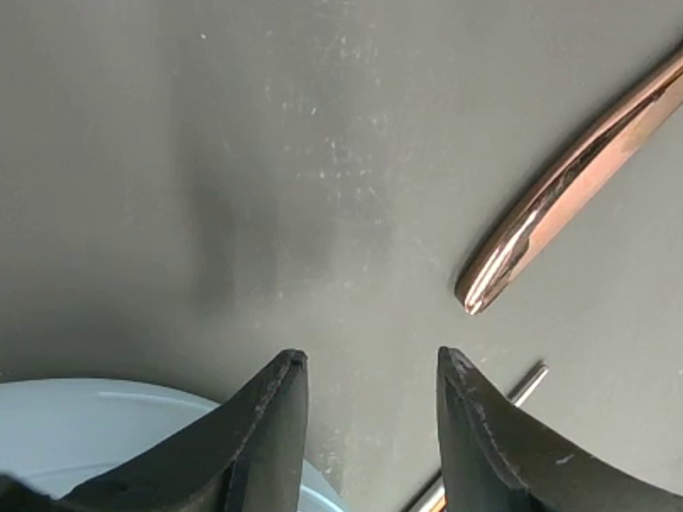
Input: is the camera less than 10 centimetres away from the point at [558, 472]
Output: yes
Input: Can you tell how far the point at [235, 502] is from the camera?
Output: The point at [235, 502] is at a depth of 7.8 centimetres.
Input: From the camera's point of view, is the point at [176, 342] or the point at [565, 381] farther away?
Output: Seen from the camera, of the point at [565, 381] and the point at [176, 342] the further one is the point at [565, 381].
Input: By what amount is the point at [453, 435] deeper than the point at [516, 495]?
Output: Behind the point at [516, 495], at a greater camera distance, sits the point at [453, 435], by 4.4 centimetres.
Input: I want to know how far the point at [335, 157] is from the camera.
Output: The distance between the lens and the point at [335, 157] is 15.3 centimetres.
Input: Kindly provide the distance between the point at [565, 381] and the point at [235, 502].
Output: As the crow flies, the point at [565, 381] to the point at [235, 502] is 18.1 centimetres.
